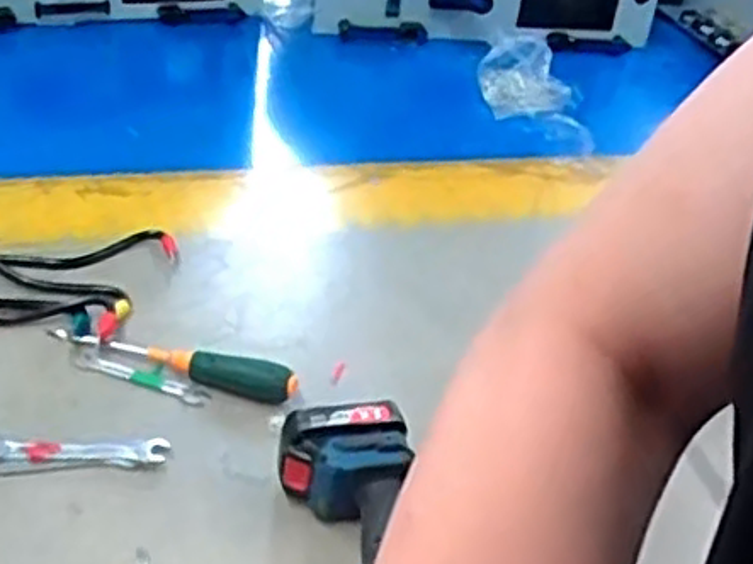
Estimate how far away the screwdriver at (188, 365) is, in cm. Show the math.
Edges: (74, 339), (298, 389)
Physical size parallel to the image plane: about 19.6 cm
Apparent size = sqrt((298 - 74)^2 + (389 - 339)^2) = 230 px
Focal length: about 950 px
Depth = focal length * physical size / apparent size = 950 * 19.6 / 230 = 81.0 cm
